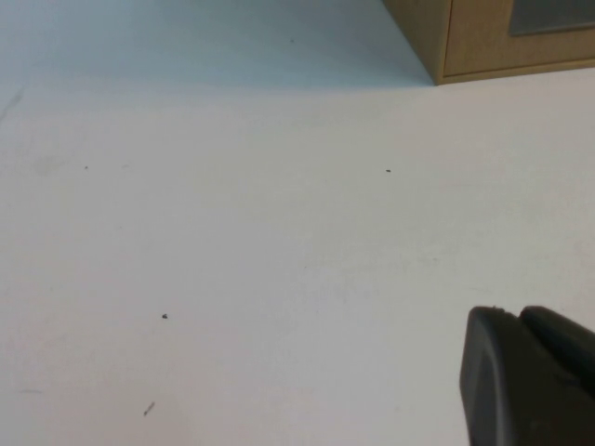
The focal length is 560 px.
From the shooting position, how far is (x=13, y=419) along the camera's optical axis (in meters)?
0.207

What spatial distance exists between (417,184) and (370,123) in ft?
0.210

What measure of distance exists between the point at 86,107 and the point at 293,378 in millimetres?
246

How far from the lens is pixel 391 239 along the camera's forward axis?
0.264m

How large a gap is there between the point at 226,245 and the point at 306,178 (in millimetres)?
62

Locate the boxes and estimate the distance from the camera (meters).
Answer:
(484,36), 0.345 meters

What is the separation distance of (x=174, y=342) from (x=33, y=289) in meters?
0.075

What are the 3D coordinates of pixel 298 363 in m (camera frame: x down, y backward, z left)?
(0.052, -0.216, 0.000)

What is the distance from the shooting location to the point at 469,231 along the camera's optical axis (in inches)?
10.39

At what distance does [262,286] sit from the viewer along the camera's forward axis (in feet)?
0.810

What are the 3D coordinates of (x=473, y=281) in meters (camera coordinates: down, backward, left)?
(0.022, -0.242, -0.074)

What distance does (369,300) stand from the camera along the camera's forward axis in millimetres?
238

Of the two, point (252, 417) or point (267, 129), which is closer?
point (252, 417)

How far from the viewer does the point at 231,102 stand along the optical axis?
1.199ft

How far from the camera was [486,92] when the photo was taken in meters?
0.356

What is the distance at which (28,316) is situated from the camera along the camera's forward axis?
0.242m

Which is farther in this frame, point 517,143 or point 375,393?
point 517,143

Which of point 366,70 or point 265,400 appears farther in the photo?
point 366,70
